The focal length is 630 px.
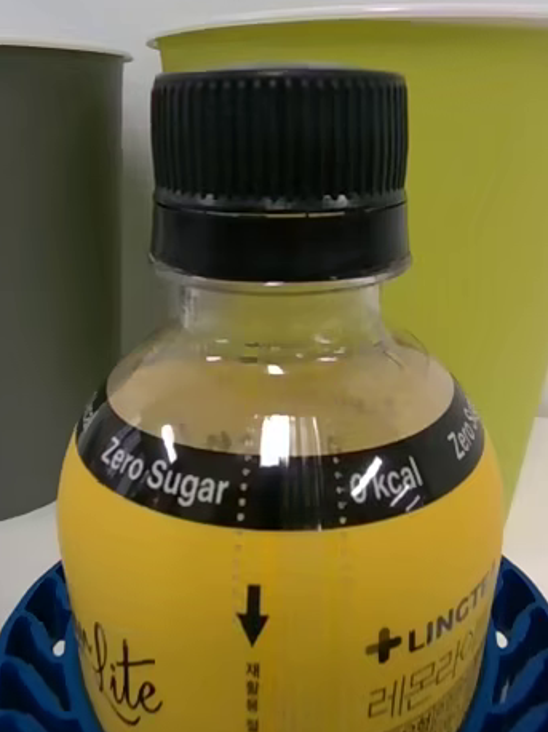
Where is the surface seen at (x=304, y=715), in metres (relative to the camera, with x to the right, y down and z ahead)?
(0.004, 0.048, 0.088)

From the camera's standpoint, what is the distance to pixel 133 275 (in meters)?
0.439

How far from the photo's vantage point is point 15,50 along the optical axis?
245mm

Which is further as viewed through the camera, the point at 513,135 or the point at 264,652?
the point at 513,135

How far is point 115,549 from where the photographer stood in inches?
3.47

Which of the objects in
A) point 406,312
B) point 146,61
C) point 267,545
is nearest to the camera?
point 267,545

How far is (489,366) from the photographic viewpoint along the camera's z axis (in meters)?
0.251

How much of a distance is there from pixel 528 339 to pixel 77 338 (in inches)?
8.58

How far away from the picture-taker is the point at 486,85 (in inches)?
7.57

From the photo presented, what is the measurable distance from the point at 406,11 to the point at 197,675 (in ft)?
0.592

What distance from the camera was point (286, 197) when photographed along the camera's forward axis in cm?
8.3

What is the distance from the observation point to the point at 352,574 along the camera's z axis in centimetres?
8.2

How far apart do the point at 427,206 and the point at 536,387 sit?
0.116m

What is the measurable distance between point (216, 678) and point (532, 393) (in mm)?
233

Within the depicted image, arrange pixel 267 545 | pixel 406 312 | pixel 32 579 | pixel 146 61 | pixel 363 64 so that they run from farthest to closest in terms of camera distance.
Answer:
1. pixel 146 61
2. pixel 32 579
3. pixel 406 312
4. pixel 363 64
5. pixel 267 545

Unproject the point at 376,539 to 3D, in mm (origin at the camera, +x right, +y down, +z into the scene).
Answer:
(13, 23, 83)

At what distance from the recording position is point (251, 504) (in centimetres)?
8.2

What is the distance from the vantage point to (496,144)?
0.204 meters

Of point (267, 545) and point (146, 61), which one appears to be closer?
point (267, 545)

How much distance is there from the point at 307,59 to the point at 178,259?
0.430ft

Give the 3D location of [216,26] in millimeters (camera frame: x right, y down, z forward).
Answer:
(-19, -113, 202)

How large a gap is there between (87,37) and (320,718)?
39.8 centimetres

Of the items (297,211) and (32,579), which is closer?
(297,211)
